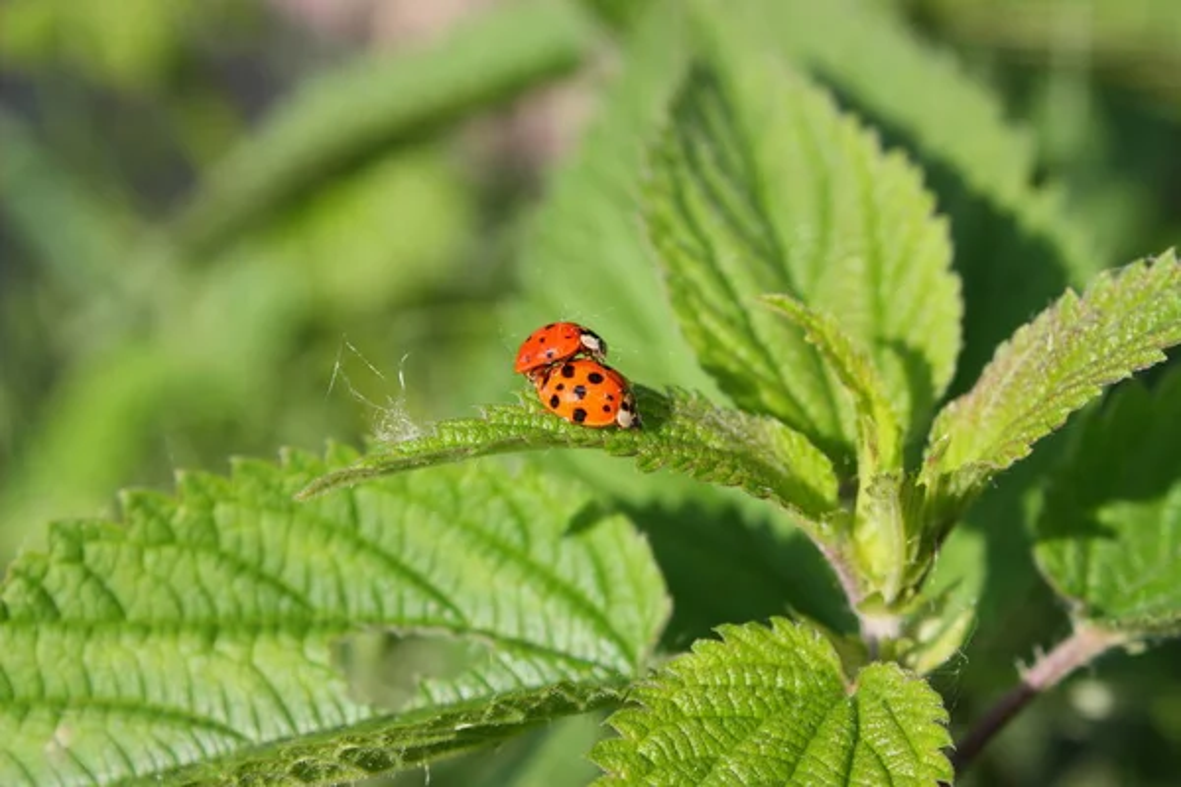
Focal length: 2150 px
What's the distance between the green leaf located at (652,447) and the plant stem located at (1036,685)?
approximately 1.4 inches

